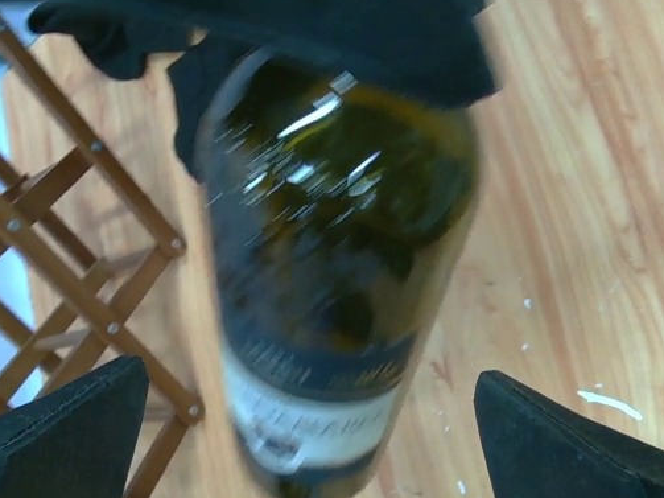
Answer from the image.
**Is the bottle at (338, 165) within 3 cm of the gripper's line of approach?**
no

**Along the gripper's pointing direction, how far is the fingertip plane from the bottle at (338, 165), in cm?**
2.0 cm

